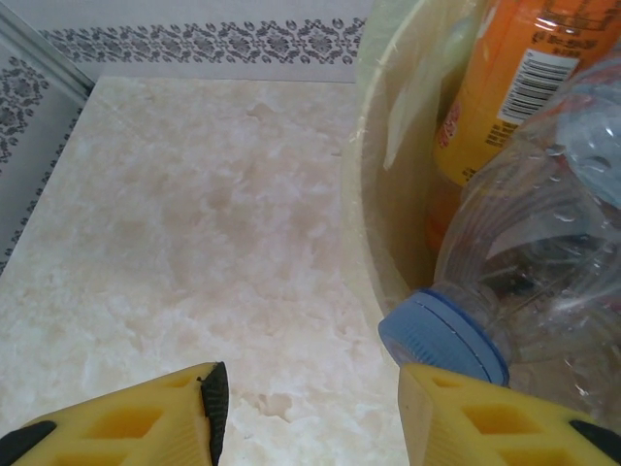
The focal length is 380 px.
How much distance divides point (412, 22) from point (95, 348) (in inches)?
21.21

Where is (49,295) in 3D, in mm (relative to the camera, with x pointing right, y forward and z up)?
(-390, 565, -87)

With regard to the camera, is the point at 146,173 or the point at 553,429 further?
the point at 146,173

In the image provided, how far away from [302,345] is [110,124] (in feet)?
1.68

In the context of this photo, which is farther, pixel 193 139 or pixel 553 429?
pixel 193 139

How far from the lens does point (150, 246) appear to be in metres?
0.54

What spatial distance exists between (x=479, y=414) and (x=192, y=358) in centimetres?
44.5

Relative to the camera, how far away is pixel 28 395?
51.6 cm

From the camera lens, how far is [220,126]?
0.57 meters

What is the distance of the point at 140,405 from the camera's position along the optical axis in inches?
2.77

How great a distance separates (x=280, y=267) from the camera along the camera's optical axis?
0.47m

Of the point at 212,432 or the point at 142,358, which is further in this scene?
the point at 142,358

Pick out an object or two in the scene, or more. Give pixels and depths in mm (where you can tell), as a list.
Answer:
- clear bottle (553, 234)
- blue cap (445, 335): 90 mm
- orange bottle (504, 86)

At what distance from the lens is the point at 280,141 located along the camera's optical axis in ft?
1.74

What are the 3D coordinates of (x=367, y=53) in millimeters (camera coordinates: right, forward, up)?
(24, 161, 78)

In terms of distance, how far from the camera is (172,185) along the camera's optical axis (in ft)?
1.85

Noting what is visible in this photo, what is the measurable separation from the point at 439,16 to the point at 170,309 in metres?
0.45

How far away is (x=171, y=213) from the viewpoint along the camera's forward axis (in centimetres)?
54.7
